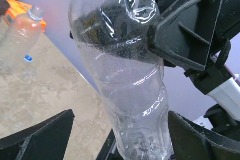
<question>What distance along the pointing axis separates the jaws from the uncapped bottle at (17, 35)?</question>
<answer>10.9 in</answer>
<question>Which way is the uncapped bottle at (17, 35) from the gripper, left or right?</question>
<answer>left</answer>
